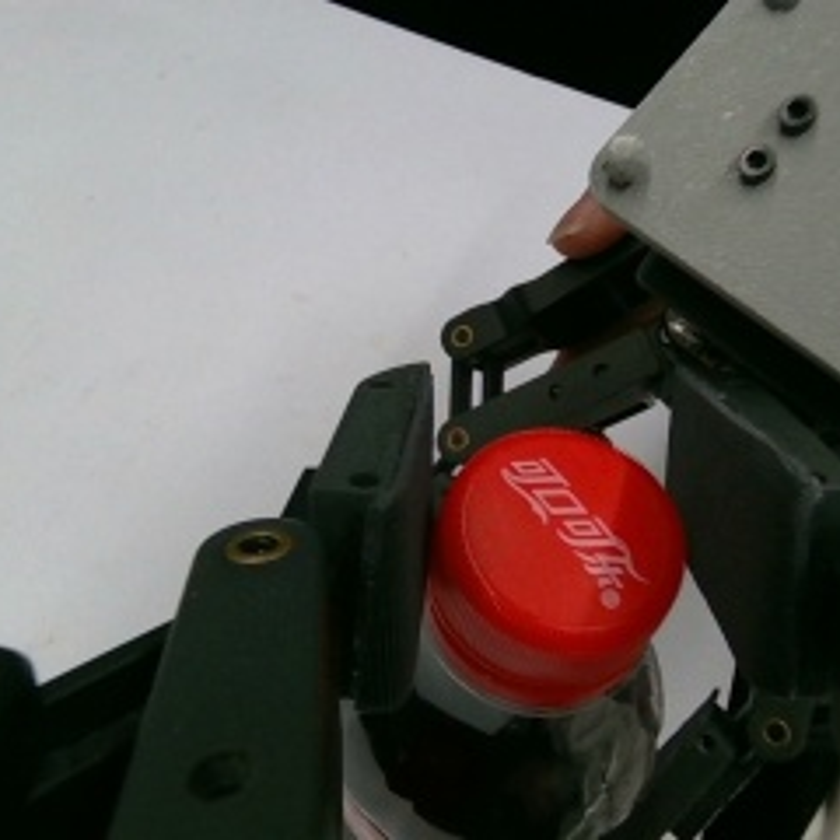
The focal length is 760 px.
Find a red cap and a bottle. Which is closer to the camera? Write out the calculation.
Red cap: at (558, 540), depth ~ 9.5 cm
Bottle: at (509, 757), depth ~ 11.7 cm
Compare the depths: 9.5 < 11.7
Closer: red cap
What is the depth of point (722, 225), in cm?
9.2
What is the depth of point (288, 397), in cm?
31.1
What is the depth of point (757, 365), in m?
0.106
